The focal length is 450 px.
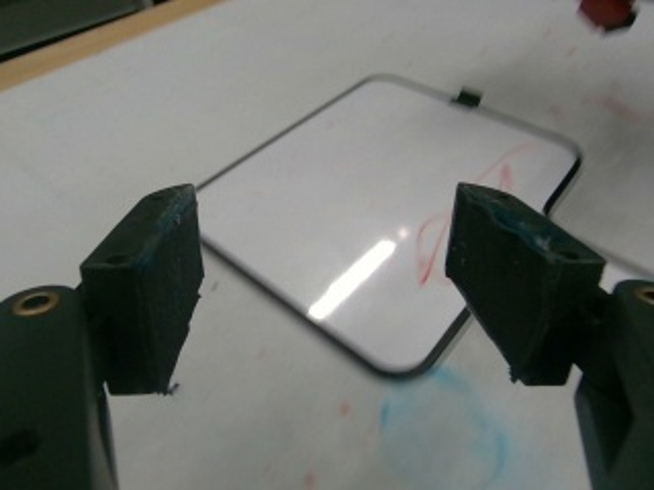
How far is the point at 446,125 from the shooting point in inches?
11.85

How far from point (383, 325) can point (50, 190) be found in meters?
0.210

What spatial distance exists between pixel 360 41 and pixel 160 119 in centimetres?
19.5

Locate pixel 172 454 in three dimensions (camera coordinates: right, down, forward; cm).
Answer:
(-5.6, 7.6, 15.8)

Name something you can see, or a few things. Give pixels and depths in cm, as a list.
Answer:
- whiteboard (350, 205): 24.4 cm

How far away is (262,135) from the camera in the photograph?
295mm

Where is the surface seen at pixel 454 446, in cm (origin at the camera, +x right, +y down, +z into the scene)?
(4.6, 7.4, 16.4)

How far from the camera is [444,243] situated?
0.226 metres

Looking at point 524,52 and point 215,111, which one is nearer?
point 215,111

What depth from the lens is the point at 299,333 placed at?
0.635 ft

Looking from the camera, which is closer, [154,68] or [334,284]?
[334,284]

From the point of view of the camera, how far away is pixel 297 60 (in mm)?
370

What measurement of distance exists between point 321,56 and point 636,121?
23.7 centimetres

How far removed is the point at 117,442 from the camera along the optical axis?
6.28 inches

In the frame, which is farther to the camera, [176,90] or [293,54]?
[293,54]

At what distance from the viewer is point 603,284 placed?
0.214 m

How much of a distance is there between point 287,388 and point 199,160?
163mm

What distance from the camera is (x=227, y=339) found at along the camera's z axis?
0.625ft
